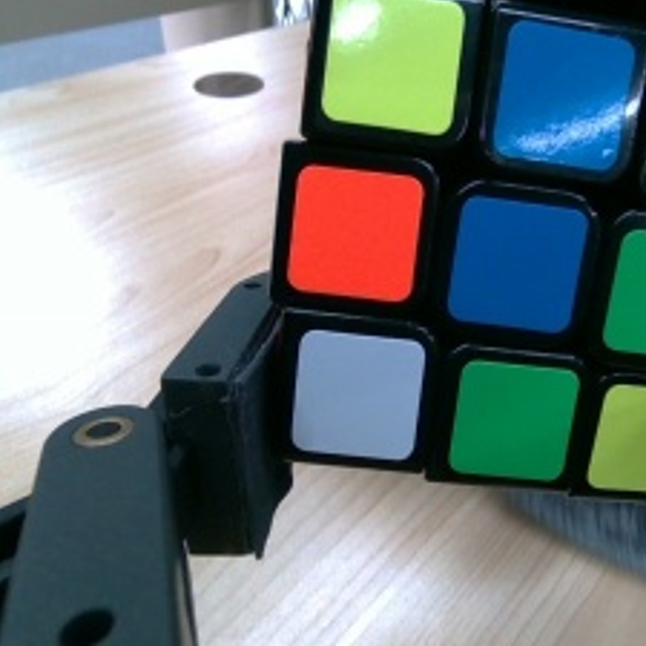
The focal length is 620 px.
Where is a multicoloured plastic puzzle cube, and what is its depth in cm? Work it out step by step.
Location: (532, 236)
Edge pixels: (469, 481), (566, 12)
Span in pixels = √((566 − 469)² + (481 − 12)²) = 479 px
Physical span ≈ 6.2 cm
Depth = focal length × physical span ÷ span in pixels = 620 × 6.2 ÷ 479 = 8.0 cm
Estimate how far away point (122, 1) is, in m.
1.449
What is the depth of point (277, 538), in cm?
18.4
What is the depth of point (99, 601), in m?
0.049
